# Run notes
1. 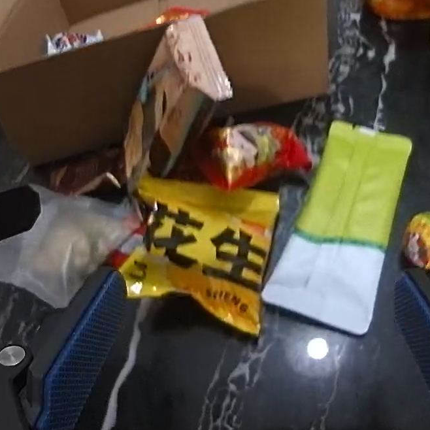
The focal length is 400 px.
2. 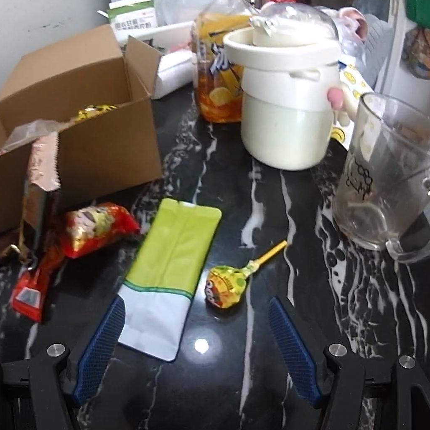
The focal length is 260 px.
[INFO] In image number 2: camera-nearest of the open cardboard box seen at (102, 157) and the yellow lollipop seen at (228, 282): The yellow lollipop
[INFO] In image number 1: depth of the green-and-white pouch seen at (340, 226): 0.203 m
